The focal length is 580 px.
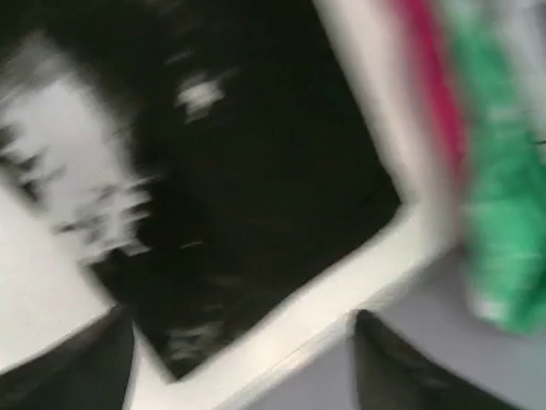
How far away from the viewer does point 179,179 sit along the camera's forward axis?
0.841ft

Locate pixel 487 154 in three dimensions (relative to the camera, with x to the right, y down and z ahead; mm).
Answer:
(94, -22, 258)

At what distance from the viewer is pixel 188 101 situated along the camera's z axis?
0.249 metres

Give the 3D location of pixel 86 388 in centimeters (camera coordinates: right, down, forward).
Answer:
(-3.6, 3.6, 10.9)

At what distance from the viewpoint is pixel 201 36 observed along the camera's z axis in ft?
0.798

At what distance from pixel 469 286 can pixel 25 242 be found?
24.0 cm

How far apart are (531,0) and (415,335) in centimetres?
19.0

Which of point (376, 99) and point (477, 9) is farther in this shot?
point (376, 99)

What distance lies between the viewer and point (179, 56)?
24.2 centimetres

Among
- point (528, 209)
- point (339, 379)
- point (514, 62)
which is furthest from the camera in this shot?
point (339, 379)

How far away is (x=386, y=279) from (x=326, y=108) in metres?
0.102

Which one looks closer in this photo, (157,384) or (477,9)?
(477,9)

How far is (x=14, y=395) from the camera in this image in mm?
85

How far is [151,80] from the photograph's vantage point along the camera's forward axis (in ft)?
0.791

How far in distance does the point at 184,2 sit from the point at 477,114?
131 millimetres

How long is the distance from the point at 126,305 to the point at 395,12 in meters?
0.181

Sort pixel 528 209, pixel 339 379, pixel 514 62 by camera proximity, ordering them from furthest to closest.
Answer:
pixel 339 379 > pixel 528 209 > pixel 514 62

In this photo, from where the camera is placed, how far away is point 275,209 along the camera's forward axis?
278 millimetres

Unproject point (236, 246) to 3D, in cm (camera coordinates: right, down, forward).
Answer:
(-1.8, 2.0, 27.5)

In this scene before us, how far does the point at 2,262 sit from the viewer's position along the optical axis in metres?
0.238

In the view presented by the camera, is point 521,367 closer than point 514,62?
No

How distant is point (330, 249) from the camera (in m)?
0.295

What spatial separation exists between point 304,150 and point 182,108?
60mm
